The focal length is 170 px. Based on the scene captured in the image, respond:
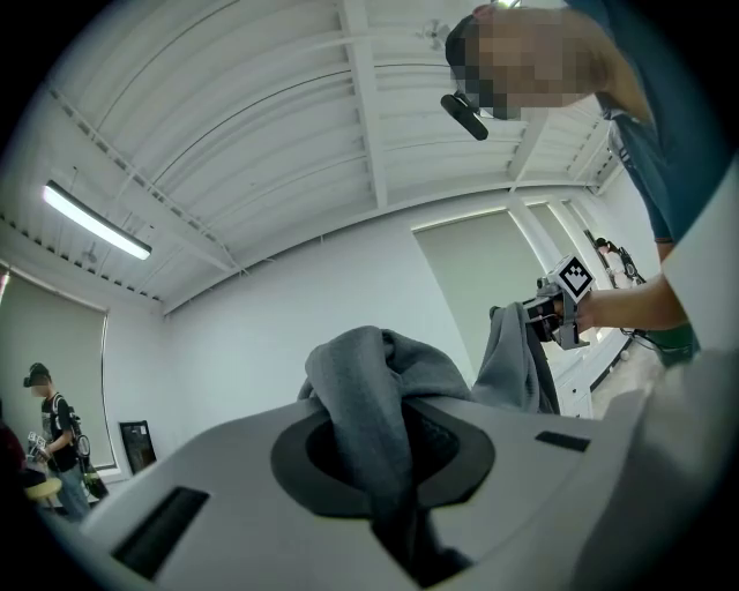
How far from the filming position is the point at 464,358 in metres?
1.36

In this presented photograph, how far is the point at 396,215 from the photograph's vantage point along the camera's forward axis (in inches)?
73.69

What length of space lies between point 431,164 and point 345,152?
0.90 m

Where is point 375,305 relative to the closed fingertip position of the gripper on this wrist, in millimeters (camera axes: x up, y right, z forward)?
(-31, 28, 1482)

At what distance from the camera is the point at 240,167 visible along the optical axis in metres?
1.01

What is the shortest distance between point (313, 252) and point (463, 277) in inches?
65.35

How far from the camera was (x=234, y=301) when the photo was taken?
5.933 ft

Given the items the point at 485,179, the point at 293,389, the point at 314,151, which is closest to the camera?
the point at 314,151

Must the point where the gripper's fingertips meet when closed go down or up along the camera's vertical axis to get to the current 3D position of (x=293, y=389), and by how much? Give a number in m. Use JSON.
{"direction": "down", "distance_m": 0.838}

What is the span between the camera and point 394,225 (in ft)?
5.99

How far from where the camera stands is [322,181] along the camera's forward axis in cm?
142.0

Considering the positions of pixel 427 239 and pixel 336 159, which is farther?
pixel 427 239

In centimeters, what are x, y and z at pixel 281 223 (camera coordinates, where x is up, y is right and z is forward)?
(78.5, -97.5, 167.0)

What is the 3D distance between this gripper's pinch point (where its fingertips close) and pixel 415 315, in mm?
1463

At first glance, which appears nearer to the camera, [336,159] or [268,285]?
[336,159]

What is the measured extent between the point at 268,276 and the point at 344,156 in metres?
1.49

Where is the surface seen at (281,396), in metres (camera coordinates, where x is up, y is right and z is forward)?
(-0.983, -0.886, 1.453)

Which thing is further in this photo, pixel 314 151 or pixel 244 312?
pixel 244 312

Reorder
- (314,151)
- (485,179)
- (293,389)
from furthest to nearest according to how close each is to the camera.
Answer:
(485,179) → (293,389) → (314,151)

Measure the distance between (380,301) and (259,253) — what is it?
1443 millimetres

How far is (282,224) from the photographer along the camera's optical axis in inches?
66.53

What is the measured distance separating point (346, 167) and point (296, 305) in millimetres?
1414

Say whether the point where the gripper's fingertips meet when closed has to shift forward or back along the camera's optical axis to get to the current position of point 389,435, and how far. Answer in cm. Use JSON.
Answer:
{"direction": "back", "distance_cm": 3.8}

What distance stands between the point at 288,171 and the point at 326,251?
871 millimetres

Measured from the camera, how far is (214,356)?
5.379ft

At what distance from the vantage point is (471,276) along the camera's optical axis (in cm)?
173.2

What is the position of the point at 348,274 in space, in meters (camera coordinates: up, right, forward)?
(0.221, -0.238, 1.720)
